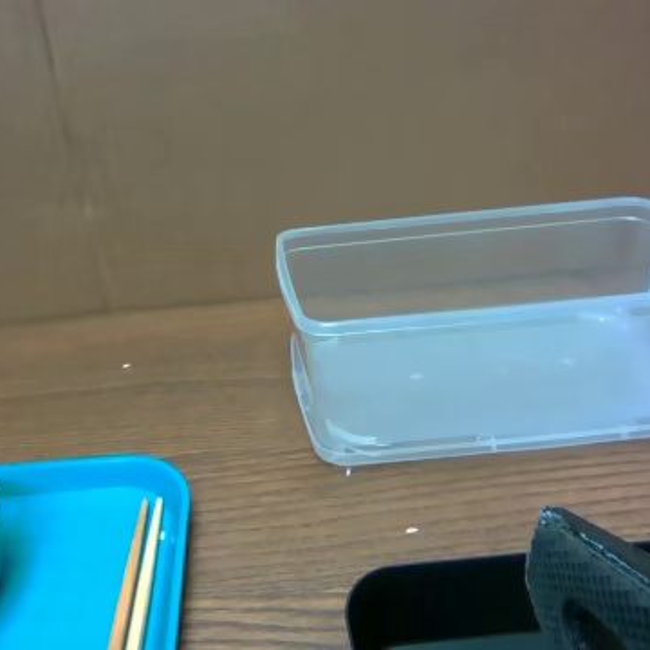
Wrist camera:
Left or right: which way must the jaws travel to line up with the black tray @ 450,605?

Right

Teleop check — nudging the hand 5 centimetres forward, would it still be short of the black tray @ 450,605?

Yep

